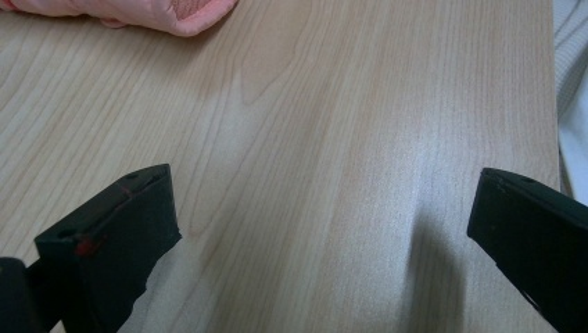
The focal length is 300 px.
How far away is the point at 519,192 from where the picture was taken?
7.0 centimetres

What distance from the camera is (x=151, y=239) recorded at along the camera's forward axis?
0.080 meters

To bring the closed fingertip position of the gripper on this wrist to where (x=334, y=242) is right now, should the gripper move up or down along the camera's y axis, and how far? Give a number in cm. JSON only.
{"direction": "down", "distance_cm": 1.9}

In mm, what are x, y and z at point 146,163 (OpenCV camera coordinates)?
(-61, -2, 123)

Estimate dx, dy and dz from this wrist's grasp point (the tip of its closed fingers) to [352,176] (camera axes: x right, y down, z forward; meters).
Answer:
(0.013, -0.004, 0.003)

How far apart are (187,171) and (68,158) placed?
5.2 centimetres

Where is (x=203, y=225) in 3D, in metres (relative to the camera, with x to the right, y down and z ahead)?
(-0.034, 0.022, 0.112)

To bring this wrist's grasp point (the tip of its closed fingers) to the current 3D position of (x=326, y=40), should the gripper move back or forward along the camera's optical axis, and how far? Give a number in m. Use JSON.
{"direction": "forward", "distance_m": 0.030}

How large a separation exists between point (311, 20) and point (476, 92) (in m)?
0.084

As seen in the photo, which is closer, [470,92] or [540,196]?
[540,196]

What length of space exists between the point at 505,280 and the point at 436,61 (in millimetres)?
94

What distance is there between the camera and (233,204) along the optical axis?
0.115 metres

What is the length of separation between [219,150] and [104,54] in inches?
3.26

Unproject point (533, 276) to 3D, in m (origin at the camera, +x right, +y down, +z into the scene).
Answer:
(0.054, 0.025, 0.068)

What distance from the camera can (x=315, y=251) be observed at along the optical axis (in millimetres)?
107

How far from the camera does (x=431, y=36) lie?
0.143m

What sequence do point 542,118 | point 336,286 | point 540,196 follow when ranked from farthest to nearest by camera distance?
point 542,118, point 336,286, point 540,196

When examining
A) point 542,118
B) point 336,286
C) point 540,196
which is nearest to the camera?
point 540,196

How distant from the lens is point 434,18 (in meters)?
0.147

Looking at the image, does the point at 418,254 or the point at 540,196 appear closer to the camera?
the point at 540,196

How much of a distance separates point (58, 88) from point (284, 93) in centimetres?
10.7

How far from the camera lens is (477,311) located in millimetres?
98

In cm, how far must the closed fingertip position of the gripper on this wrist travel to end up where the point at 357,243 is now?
2.4

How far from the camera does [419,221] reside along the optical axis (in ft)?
0.360

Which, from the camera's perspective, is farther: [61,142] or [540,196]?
[61,142]

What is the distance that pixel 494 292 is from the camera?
0.328 feet

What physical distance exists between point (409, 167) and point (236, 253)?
0.073 m
